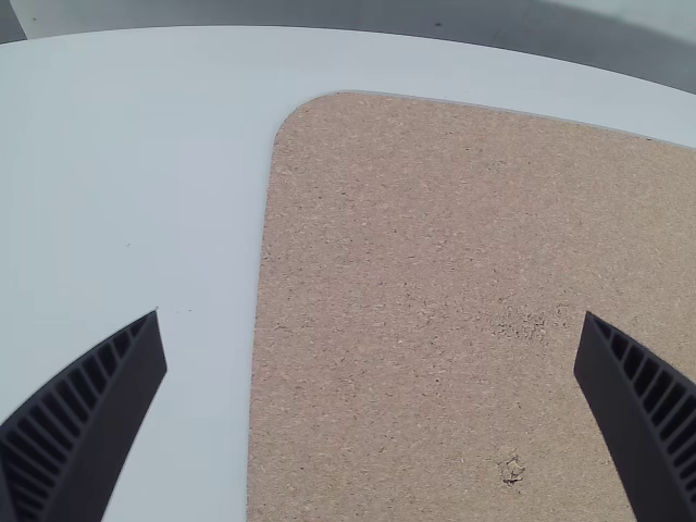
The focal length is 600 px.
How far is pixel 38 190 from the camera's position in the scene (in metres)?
0.268

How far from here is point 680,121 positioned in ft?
1.115

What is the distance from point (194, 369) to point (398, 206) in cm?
12.4

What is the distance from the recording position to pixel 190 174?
0.282m

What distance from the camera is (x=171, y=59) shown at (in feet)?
0.980

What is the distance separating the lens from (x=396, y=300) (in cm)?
27.7

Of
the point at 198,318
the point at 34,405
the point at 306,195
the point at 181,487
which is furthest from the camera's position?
the point at 306,195

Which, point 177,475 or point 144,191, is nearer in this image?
point 177,475

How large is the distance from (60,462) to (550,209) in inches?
10.70

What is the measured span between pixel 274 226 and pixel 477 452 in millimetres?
142

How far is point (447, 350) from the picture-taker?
27.4 cm

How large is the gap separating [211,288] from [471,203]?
133 mm

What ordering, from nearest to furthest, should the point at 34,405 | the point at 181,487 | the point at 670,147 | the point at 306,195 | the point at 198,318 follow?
the point at 34,405
the point at 181,487
the point at 198,318
the point at 306,195
the point at 670,147

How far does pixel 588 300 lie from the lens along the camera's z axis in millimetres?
291

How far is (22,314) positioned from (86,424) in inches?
8.00

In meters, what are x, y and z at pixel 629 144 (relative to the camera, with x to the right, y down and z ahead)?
(0.153, -0.077, 0.324)

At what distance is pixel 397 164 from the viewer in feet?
0.973

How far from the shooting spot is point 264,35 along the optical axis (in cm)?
31.0

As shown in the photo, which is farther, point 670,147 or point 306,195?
point 670,147

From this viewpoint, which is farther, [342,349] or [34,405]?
[342,349]

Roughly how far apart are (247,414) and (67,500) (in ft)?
0.588

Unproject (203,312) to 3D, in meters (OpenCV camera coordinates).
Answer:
(-0.078, 0.019, 0.265)

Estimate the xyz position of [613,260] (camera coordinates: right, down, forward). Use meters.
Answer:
(0.128, -0.006, 0.300)
